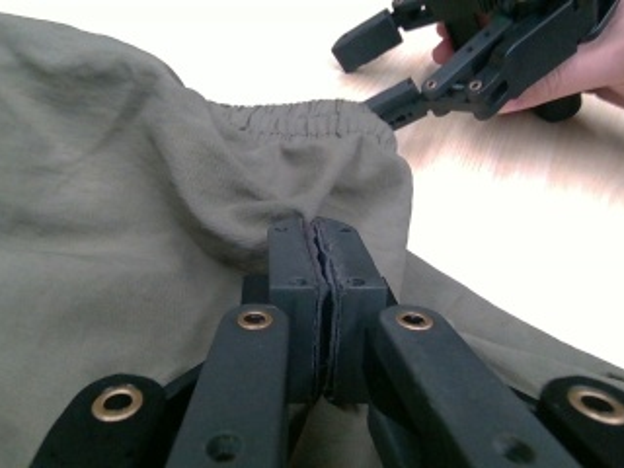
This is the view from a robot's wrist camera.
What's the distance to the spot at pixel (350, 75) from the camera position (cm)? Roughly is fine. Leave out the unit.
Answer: 29
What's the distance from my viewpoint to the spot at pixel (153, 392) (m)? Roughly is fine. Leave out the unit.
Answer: 0.06
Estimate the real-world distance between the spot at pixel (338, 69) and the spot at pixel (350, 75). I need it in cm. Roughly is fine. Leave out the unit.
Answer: 1
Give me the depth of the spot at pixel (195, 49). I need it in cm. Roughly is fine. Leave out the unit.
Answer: 28
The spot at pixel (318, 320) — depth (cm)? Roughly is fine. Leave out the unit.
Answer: 9
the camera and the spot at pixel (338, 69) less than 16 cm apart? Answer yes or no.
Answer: No
